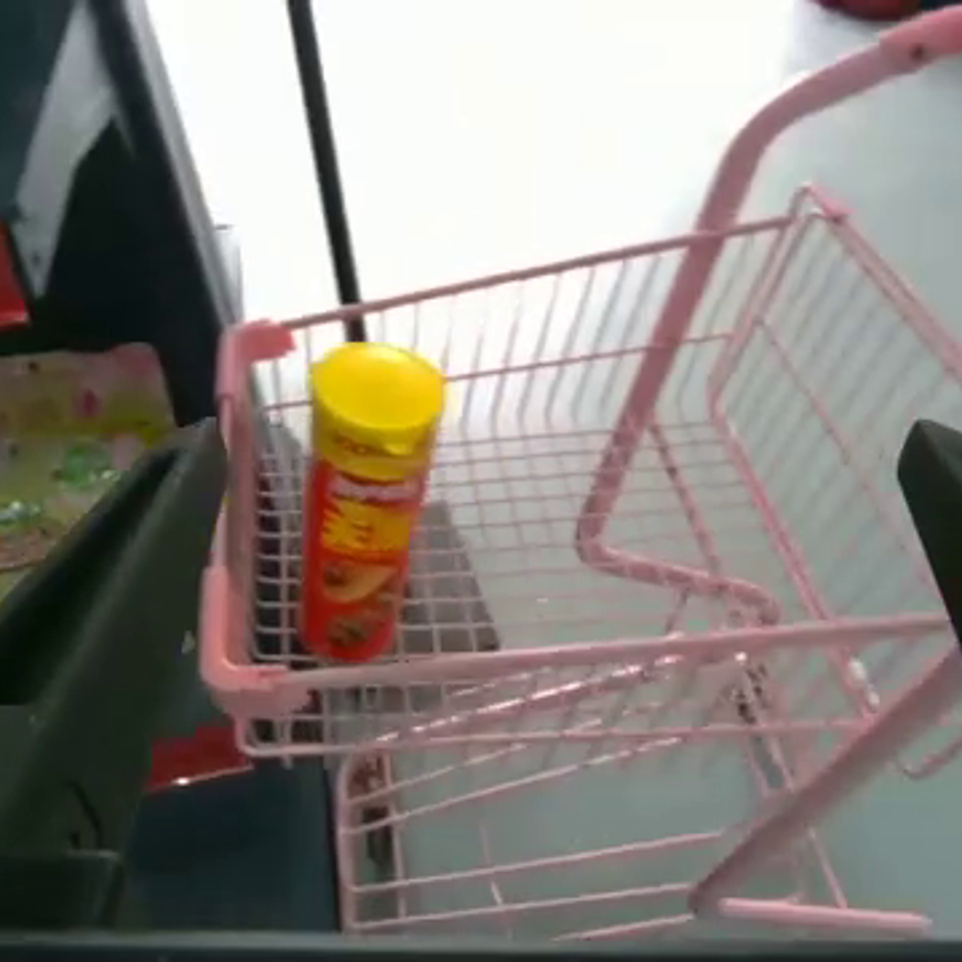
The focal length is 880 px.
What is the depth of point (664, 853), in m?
1.06
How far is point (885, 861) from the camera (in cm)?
109.2
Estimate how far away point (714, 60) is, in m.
2.77
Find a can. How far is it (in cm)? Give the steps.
Pixel: (378, 388)
Edge pixels: (305, 500), (420, 505)
Apparent size = √((420 − 305)² + (505 − 500)²) = 115 px
Actual size ≈ 6.2 cm
Distance = focal length × actual size / apparent size = 880 × 6.2 / 115 = 47.4 cm
